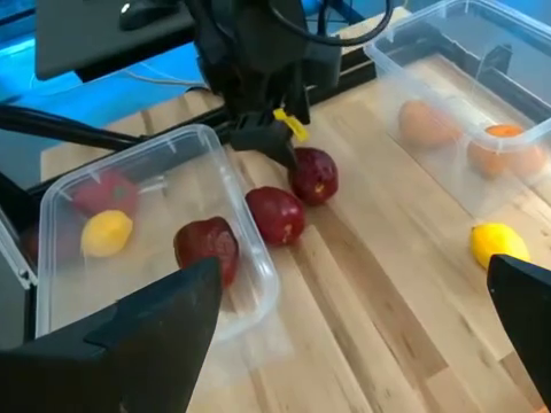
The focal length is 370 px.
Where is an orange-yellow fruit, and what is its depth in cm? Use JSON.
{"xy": [429, 130], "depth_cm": 45.1}
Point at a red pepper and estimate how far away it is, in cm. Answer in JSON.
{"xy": [95, 191], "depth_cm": 42.6}
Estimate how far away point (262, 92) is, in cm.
38.7
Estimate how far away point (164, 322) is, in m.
0.074
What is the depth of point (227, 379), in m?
0.395
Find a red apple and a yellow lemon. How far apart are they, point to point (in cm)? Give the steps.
Red apple: at (277, 208), depth ≈ 45.4 cm
Yellow lemon: at (108, 228), depth ≈ 49.9 cm
Gap in the image plane ≈ 23.6 cm
Depth gap = 49.9 - 45.4 = 4.5 cm
Distance = √(gap in the image plane² + depth gap²) = √(23.6² + 4.5²) = 24.0 cm
